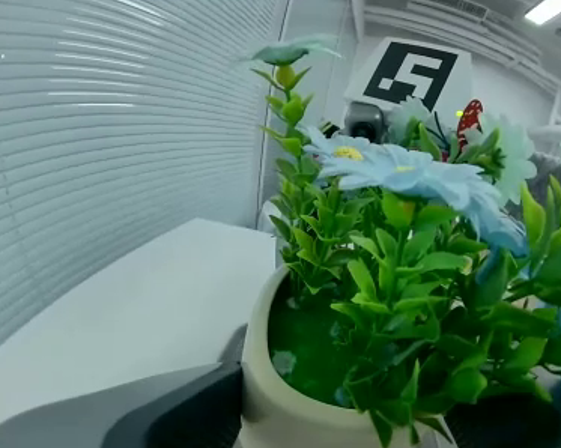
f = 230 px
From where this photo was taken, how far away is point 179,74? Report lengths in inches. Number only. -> 22.0
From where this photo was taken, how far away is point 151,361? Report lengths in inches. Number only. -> 9.2
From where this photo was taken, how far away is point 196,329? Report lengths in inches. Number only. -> 11.3
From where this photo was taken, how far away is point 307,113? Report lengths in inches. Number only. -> 60.7
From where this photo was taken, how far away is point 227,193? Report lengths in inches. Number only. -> 36.9
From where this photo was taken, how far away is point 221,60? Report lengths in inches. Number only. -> 26.6
